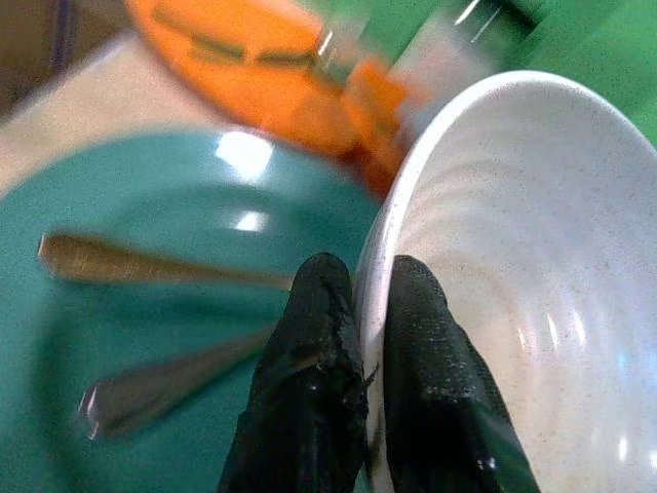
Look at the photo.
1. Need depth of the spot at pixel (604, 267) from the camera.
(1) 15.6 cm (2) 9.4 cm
1
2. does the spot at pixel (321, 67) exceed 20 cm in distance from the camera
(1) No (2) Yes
2
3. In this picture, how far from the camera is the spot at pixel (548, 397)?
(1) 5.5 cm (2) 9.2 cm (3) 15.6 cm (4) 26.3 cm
3
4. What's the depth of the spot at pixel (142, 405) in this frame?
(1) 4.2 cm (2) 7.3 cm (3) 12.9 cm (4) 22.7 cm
3
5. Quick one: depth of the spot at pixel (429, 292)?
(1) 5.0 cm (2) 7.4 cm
2
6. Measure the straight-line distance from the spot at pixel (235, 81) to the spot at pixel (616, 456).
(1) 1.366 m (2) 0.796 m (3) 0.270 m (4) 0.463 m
3
